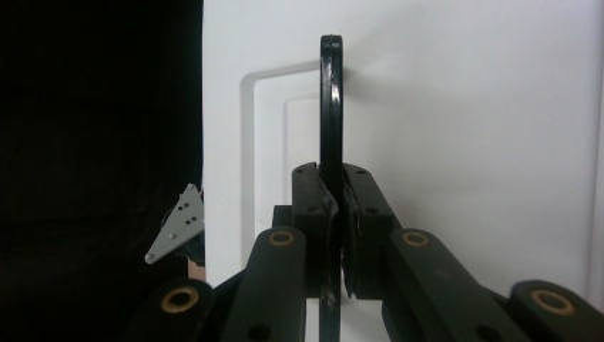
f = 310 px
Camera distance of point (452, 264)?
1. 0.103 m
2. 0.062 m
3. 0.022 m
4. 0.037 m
2. 0.062 m

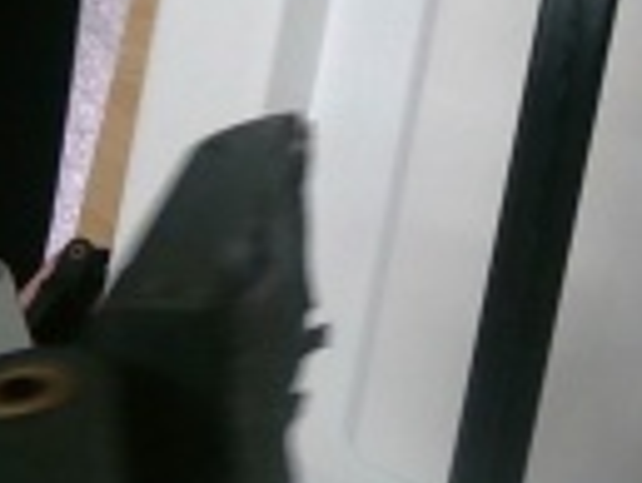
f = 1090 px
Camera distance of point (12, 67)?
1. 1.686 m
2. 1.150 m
2. 1.150 m

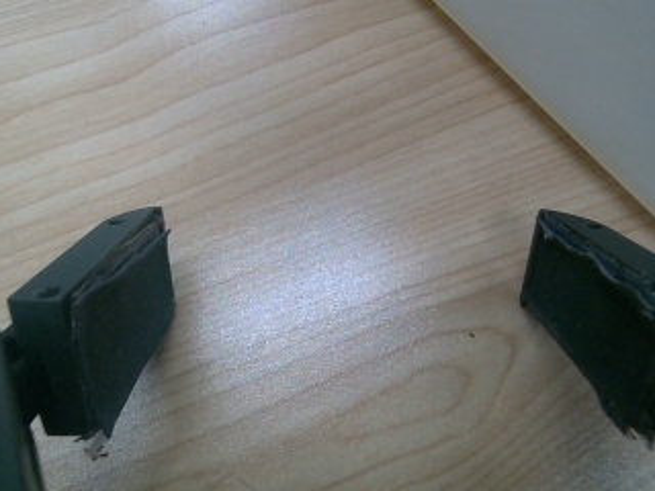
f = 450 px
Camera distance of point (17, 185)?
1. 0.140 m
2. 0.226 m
1. 0.140 m

